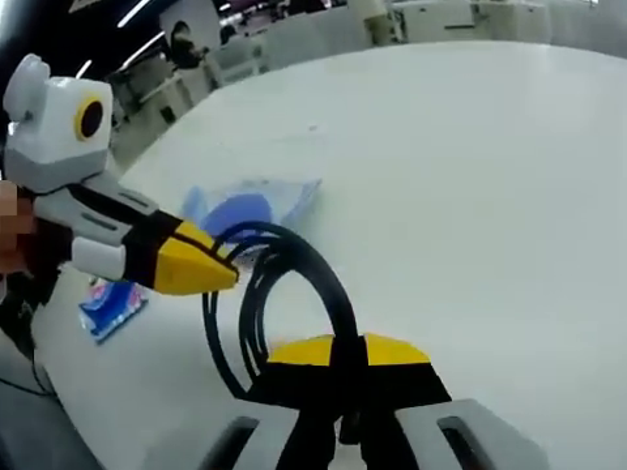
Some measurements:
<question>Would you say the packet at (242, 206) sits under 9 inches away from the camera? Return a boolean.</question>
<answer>false</answer>
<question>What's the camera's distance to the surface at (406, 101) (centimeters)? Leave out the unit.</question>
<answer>42.4</answer>
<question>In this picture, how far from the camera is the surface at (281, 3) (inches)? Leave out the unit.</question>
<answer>95.3</answer>
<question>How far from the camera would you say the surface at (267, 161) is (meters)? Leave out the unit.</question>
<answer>0.432</answer>
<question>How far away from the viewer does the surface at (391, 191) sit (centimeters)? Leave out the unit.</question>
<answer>29.2</answer>
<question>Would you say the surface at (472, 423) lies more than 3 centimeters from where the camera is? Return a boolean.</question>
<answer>true</answer>
